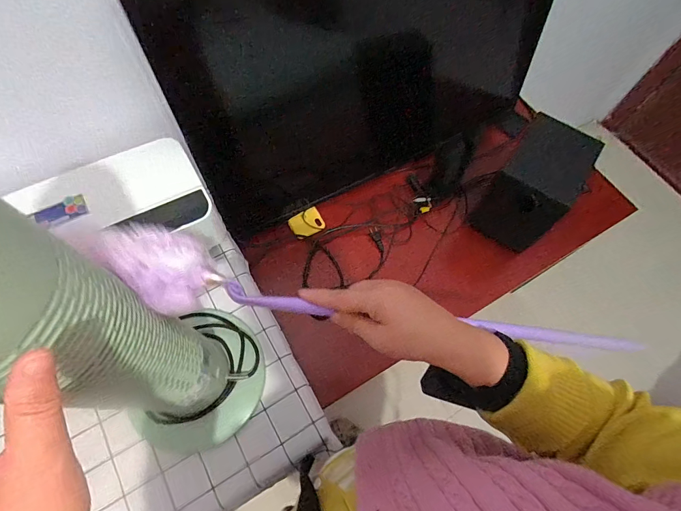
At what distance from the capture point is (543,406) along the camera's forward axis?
0.337 metres

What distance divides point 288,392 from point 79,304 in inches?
17.34

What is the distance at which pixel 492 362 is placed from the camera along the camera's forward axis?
0.336m

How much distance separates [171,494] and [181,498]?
0.018m

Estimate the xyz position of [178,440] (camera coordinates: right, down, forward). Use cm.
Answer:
(-25.8, 29.4, 59.3)

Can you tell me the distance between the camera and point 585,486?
9.72 inches

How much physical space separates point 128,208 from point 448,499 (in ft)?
1.961

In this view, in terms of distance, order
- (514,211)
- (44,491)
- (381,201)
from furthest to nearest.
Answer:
(381,201)
(514,211)
(44,491)

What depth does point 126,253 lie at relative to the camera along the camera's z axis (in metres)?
0.341

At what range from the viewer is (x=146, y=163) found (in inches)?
25.73

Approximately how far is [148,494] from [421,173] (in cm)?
86.6

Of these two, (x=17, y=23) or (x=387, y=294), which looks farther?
(x=17, y=23)

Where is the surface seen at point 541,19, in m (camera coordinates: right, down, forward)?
(0.504, -0.592, 0.934)

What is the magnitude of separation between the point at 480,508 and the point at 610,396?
0.174 meters

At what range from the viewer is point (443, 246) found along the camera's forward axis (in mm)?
967

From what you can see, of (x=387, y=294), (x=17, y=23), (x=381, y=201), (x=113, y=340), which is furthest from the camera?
(x=381, y=201)

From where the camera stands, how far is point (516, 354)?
0.345m

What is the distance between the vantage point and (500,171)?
91.1 cm

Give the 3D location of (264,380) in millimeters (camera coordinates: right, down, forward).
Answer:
(-129, 212, 634)

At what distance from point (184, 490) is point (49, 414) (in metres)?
0.483

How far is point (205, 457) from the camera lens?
0.587 meters

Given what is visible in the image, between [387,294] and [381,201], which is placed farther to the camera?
[381,201]

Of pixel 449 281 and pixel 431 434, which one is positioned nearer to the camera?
pixel 431 434
